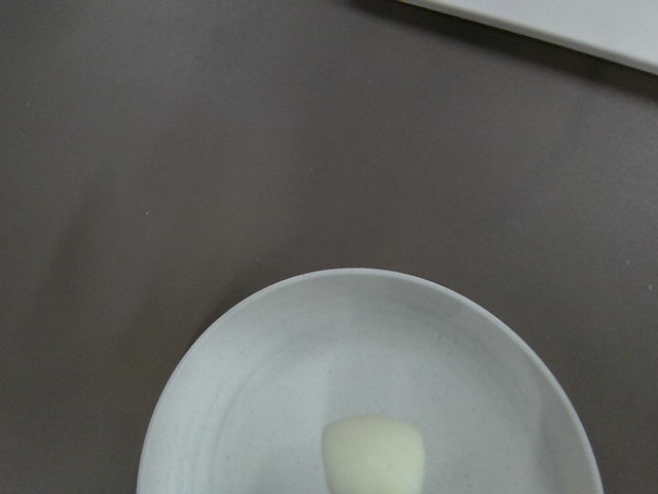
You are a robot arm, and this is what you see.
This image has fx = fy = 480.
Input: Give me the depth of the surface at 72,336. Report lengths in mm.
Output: about 281 mm
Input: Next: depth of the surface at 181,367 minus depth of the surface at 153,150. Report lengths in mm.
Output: about -68 mm
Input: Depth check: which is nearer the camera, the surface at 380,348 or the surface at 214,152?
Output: the surface at 380,348
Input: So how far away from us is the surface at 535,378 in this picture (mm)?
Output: about 201 mm
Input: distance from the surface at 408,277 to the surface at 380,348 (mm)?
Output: about 42 mm
